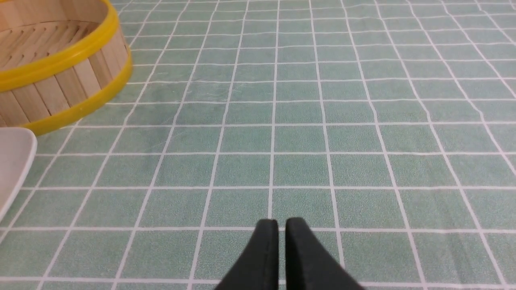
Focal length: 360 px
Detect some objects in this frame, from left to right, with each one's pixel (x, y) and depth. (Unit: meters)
white plate: [18, 146]; 0.312 m
yellow wooden basket: [61, 61]; 0.332 m

